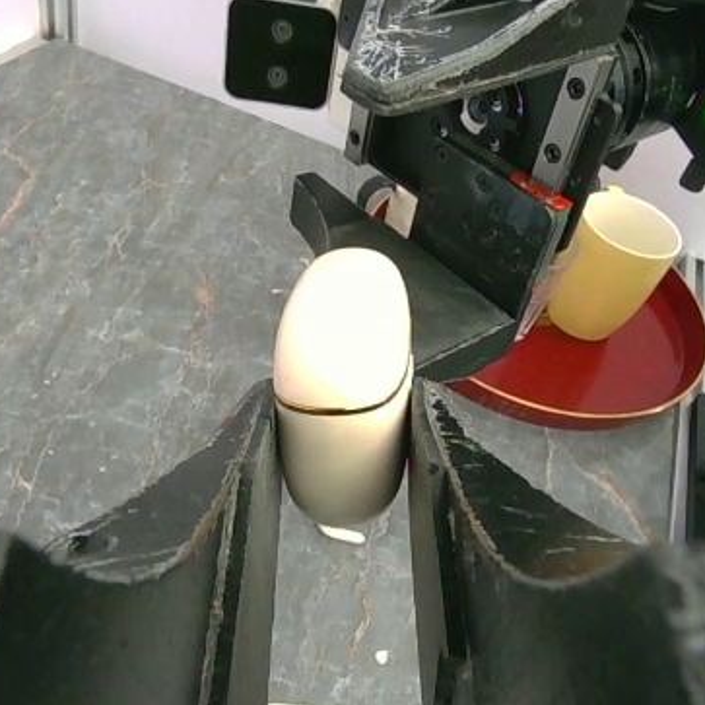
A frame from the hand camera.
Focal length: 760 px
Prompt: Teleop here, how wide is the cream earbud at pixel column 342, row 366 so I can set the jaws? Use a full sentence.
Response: The true width of the cream earbud at pixel column 342, row 366 is 2.3 centimetres.

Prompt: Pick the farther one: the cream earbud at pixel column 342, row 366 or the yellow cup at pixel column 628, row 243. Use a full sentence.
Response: Of the cream earbud at pixel column 342, row 366 and the yellow cup at pixel column 628, row 243, the one with the larger depth is the yellow cup.

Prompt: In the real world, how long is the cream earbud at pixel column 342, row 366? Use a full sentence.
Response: Along its longest axis, the cream earbud at pixel column 342, row 366 measures 4.8 centimetres.

